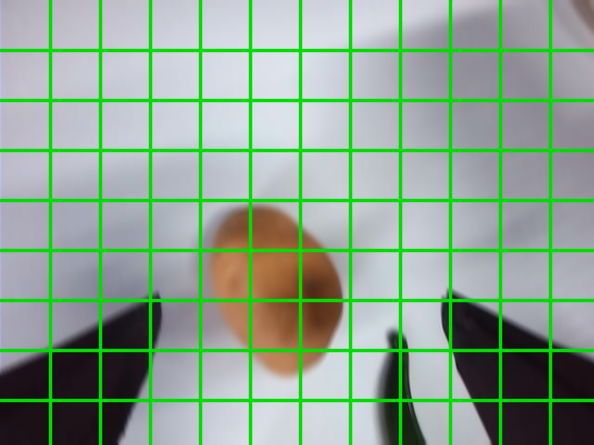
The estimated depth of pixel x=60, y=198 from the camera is 26 cm.
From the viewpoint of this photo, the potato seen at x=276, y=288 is 20 cm away.
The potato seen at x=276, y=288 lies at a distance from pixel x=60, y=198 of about 16 cm.
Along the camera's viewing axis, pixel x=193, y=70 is 31 cm out.
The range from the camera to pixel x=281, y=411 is 25 cm.
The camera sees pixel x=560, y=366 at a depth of 8 cm.
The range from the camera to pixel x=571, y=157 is 34 cm.
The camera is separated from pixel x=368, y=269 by 29 cm.
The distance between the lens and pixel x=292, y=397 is 26 cm.
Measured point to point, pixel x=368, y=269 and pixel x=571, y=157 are 20 cm apart.
